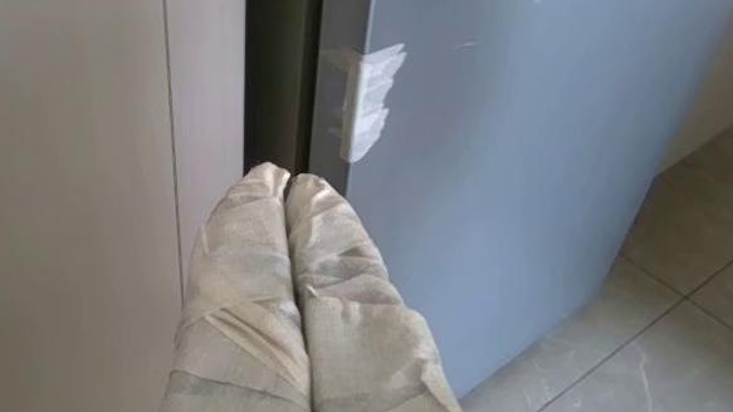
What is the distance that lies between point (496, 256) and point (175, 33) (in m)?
0.51

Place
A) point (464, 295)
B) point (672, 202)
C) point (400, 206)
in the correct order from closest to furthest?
point (400, 206) → point (464, 295) → point (672, 202)

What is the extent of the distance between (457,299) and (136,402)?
37.1cm

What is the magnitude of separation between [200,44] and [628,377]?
3.061 feet

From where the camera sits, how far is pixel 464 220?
0.85 m

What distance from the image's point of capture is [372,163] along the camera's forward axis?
67.1cm

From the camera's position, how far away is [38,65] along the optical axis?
19.34 inches

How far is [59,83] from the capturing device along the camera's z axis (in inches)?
20.08

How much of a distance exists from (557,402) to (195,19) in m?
0.87

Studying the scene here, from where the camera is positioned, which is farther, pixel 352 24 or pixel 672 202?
pixel 672 202

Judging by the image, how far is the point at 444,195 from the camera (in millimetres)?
785

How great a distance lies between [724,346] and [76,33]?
3.787 ft

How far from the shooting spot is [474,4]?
0.64 metres

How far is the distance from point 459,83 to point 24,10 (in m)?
0.35

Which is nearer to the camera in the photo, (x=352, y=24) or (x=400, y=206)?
(x=352, y=24)

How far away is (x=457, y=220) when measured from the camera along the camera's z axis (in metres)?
0.83

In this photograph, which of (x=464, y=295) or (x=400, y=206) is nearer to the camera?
(x=400, y=206)

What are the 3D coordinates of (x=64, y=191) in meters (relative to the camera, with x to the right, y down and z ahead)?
(-0.214, -0.011, 0.563)

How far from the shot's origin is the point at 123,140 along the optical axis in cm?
57.8

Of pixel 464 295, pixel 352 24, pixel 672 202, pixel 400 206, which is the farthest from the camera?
pixel 672 202

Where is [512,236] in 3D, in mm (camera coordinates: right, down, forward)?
(151, 34, 956)

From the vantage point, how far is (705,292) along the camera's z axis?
144.2 cm

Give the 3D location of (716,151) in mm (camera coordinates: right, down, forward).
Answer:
(638, -101, 1722)
